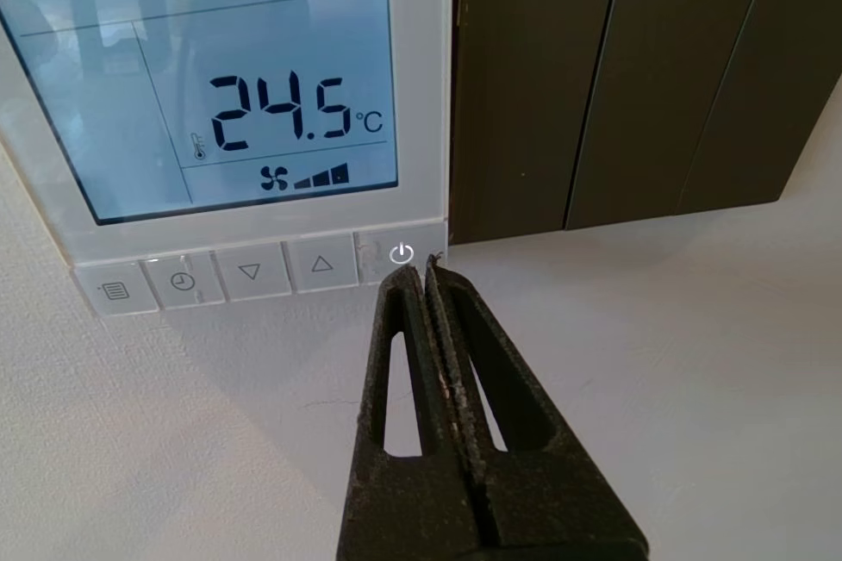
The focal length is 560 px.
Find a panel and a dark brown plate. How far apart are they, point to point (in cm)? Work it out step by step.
Panel: at (53, 186), depth ≈ 11.1 cm
Dark brown plate: at (612, 112), depth ≈ 11.6 cm
Gap in the image plane ≈ 11.6 cm
Depth gap = 11.6 - 11.1 = 0.5 cm
Total distance = sqrt(gap in the image plane^2 + depth gap^2) = sqrt(11.6^2 + 0.5^2) = 11.6 cm
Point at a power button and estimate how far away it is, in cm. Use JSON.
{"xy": [402, 253], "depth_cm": 12.6}
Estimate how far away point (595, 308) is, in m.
0.165
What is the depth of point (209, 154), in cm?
11.0
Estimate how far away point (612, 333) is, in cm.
17.2
